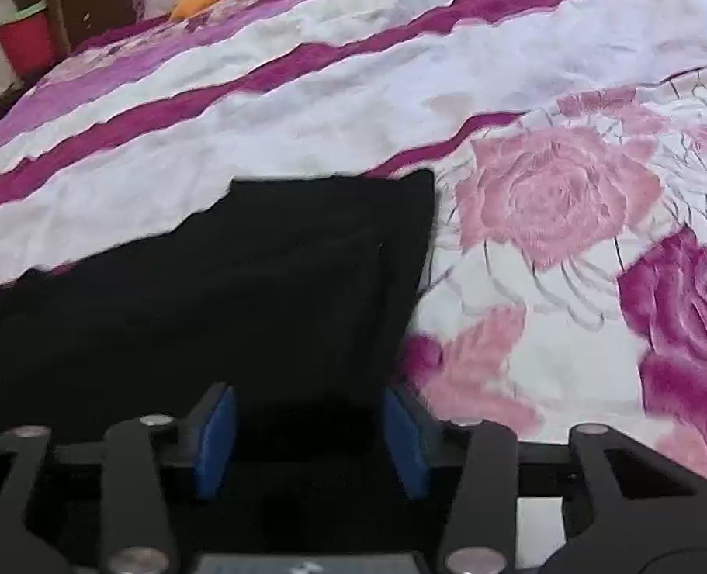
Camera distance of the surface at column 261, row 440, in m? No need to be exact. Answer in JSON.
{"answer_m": 0.19}
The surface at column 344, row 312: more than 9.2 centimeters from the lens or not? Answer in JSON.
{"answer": true}
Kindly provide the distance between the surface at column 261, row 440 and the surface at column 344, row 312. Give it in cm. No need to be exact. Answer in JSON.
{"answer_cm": 6}
